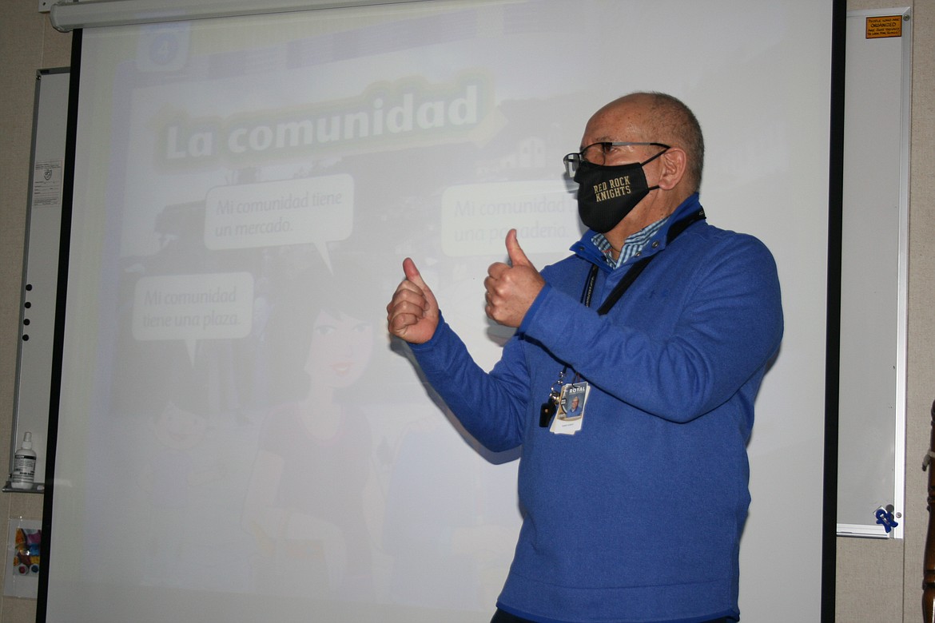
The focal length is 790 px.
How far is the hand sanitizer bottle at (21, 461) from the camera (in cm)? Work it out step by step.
Edge pixels: (27, 431), (21, 490)
True span ≈ 22.2 cm
Span in pixels = √((27 - 21)² + (490 - 431)²) = 59 px
Distance = focal length × true span / span in pixels = 790 × 22.2 / 59 = 297.3 cm
